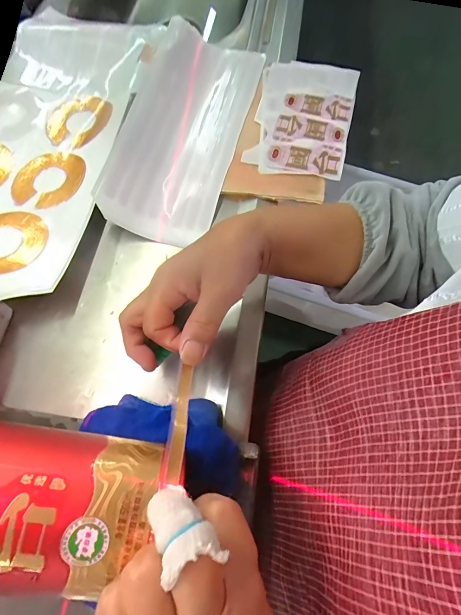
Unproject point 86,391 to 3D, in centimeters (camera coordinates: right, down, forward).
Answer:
(-13.7, 8.0, 32.4)

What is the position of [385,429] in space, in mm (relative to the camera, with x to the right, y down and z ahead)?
(99, 78, 217)

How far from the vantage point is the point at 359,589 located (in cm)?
19.4

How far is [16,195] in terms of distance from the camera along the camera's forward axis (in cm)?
39.1

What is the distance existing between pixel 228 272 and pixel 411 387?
139 mm

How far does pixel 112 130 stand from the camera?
412mm

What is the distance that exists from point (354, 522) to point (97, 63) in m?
0.599

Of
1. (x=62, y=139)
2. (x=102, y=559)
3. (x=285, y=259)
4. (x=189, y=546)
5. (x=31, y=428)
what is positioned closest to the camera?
(x=189, y=546)

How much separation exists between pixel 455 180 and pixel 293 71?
28.7 centimetres

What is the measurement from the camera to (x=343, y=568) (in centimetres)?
21.3

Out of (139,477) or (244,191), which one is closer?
(139,477)

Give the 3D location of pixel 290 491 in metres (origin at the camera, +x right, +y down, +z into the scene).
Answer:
(0.051, 0.156, 0.289)

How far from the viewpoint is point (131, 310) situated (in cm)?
26.6

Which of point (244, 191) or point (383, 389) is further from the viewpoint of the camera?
point (244, 191)

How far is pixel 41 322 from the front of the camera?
13.96 inches

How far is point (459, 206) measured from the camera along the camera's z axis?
265mm

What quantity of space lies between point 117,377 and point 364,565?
0.243 meters

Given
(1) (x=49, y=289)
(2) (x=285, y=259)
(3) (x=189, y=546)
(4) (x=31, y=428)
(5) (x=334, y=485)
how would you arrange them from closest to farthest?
(3) (x=189, y=546) < (4) (x=31, y=428) < (5) (x=334, y=485) < (2) (x=285, y=259) < (1) (x=49, y=289)

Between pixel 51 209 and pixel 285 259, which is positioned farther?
pixel 51 209

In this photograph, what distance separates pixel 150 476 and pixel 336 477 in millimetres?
135

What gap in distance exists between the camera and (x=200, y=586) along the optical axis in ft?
0.470

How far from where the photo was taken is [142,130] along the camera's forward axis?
16.26 inches

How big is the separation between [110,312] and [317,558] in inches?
10.92
